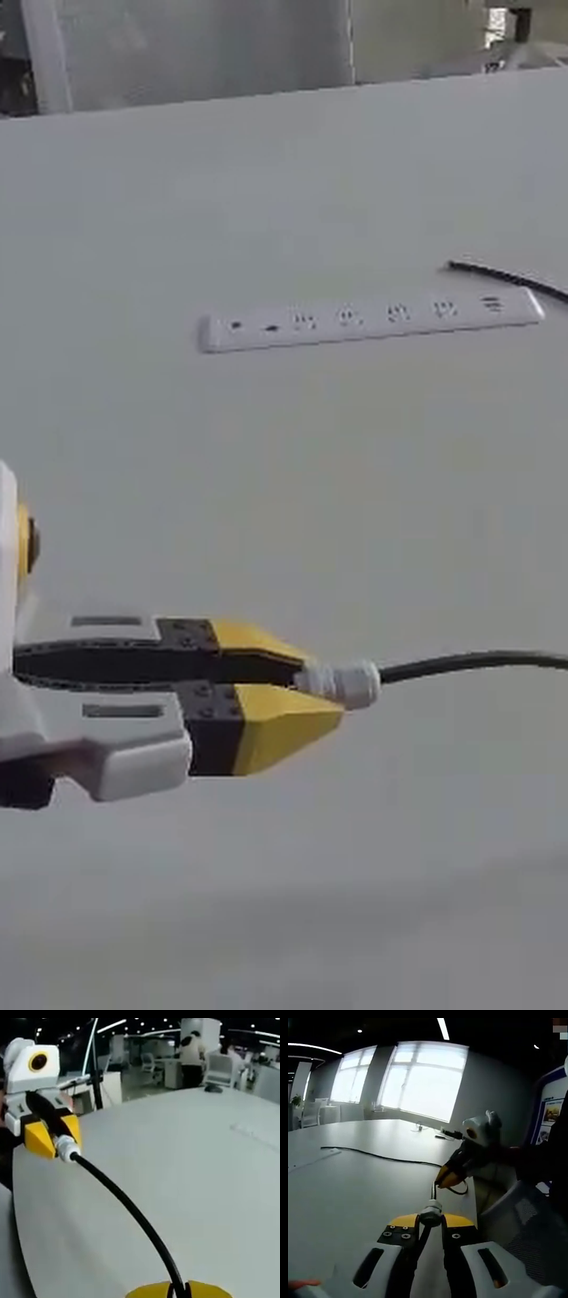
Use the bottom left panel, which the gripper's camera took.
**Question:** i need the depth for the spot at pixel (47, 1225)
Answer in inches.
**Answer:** 10 in

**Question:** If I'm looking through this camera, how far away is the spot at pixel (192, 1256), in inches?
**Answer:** 8 in

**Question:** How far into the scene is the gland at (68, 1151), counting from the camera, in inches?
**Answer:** 6 in

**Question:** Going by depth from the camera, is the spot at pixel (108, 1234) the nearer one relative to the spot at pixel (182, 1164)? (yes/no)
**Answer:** Yes

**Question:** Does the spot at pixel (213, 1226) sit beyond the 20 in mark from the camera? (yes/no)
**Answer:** No

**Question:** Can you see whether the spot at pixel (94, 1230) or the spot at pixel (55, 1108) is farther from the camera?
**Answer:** The spot at pixel (94, 1230)

